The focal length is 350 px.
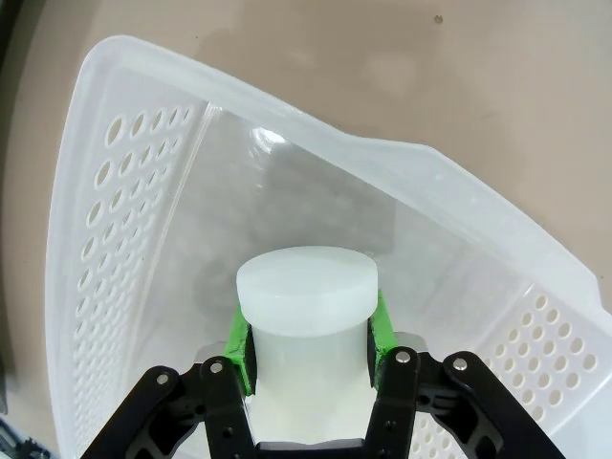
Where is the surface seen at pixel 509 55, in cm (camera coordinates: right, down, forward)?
(8.5, -7.7, 11.5)

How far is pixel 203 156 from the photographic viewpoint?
134 mm

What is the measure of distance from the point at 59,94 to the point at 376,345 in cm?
17.2

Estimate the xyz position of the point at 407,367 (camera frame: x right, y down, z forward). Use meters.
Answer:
(0.030, 0.039, 0.096)

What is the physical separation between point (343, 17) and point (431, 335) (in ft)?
0.528

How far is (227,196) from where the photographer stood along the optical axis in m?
0.142

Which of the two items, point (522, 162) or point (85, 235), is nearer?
point (85, 235)

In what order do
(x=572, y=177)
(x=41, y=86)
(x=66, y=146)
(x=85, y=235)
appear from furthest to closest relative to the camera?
(x=572, y=177), (x=41, y=86), (x=85, y=235), (x=66, y=146)

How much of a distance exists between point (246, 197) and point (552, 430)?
177mm

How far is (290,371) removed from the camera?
120mm

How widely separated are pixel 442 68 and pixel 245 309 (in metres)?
0.121

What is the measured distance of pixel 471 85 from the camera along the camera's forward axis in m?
0.122

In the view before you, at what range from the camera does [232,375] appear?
0.097 metres

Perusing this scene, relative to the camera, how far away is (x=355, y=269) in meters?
0.126

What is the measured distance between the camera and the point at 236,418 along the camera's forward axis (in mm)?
80

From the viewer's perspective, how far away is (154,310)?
0.551ft

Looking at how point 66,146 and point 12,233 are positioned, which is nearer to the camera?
point 66,146

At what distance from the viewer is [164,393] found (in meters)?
0.088

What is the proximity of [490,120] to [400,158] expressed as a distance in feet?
0.311

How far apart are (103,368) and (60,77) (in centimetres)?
14.4

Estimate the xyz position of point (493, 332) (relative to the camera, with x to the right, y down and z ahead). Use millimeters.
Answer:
(107, 54, 175)

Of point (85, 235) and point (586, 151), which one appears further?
point (586, 151)

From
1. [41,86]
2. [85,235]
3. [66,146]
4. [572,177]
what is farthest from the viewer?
[572,177]
